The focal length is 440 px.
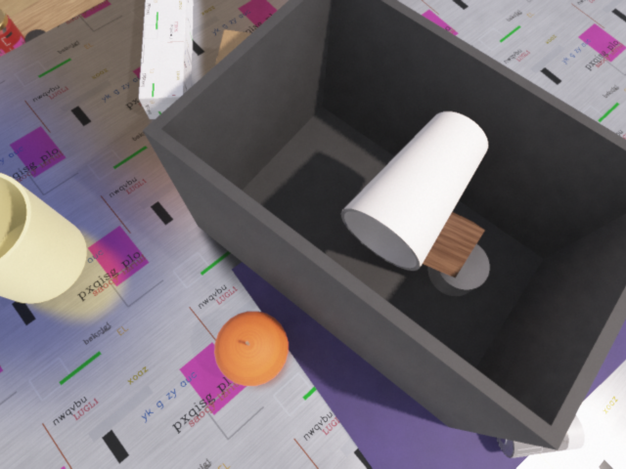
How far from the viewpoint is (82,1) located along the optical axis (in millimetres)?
1334

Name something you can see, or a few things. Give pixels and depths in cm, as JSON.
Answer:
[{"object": "cup", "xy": [417, 191], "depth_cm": 28.9}]

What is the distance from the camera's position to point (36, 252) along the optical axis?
1.155 feet

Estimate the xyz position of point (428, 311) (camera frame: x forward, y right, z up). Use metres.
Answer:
(0.416, 0.111, -0.073)

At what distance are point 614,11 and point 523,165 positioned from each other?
0.384 m

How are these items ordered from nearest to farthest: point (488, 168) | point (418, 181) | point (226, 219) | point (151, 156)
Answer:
point (418, 181), point (226, 219), point (488, 168), point (151, 156)

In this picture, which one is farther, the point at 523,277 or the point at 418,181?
the point at 523,277

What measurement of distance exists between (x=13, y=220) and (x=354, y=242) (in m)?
0.328

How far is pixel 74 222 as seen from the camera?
0.439 metres

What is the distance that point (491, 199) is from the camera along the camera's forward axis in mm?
421

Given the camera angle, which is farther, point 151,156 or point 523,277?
point 151,156

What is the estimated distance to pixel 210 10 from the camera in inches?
21.29

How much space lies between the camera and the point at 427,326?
410mm

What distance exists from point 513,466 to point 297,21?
0.409 m

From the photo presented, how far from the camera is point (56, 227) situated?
37.6 centimetres

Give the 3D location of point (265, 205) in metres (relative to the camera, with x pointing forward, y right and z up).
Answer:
(0.447, -0.048, 0.029)

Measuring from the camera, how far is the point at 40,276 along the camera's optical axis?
0.372 m

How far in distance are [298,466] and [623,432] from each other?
292 millimetres
